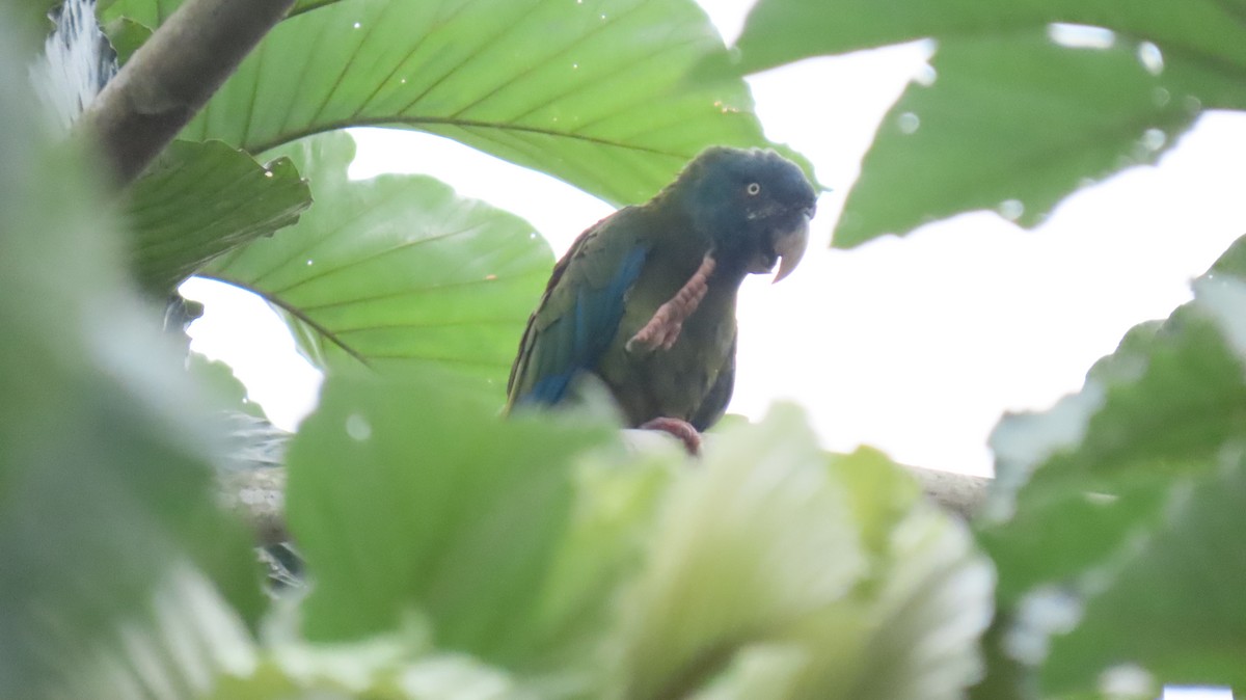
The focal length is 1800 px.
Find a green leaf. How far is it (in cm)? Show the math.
Pixel: (395, 270)
Endpoints: (218, 261), (535, 303)
Apparent size = sqrt((535 - 218)^2 + (303 - 261)^2) = 320 px
Real size ≈ 16.0 cm
Depth = focal length * real size / apparent size = 1800 * 16.0 / 320 = 90.0 cm
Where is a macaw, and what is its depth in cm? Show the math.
Pixel: (667, 292)
Endpoints: (512, 408), (791, 162)
Apparent size = sqrt((791 - 512)^2 + (408 - 162)^2) = 372 px
Real size ≈ 21.2 cm
Depth = focal length * real size / apparent size = 1800 * 21.2 / 372 = 102.6 cm
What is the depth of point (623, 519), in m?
0.417
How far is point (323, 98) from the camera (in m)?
0.848
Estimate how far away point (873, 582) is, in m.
0.423
